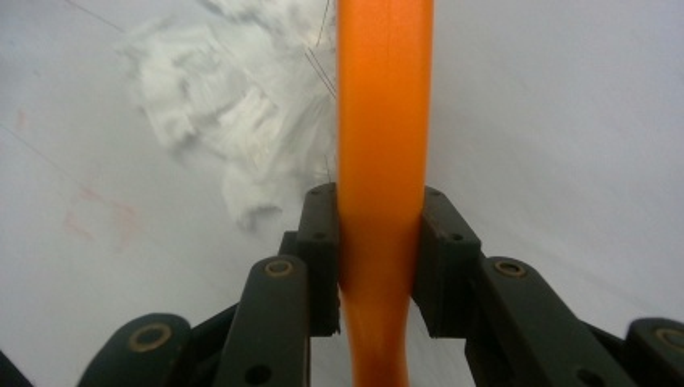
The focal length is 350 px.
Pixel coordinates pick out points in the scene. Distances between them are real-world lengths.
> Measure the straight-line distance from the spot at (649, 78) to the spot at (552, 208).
6.4 cm.
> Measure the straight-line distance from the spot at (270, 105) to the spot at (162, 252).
9.6 cm.
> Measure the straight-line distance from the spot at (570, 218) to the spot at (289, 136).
12.8 cm.
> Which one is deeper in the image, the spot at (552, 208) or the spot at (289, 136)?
The spot at (289, 136).
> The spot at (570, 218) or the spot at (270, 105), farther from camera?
The spot at (270, 105).
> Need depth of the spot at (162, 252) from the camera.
18.4 cm.
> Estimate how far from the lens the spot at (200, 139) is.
18.4 cm.
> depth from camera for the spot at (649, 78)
13.8 cm.
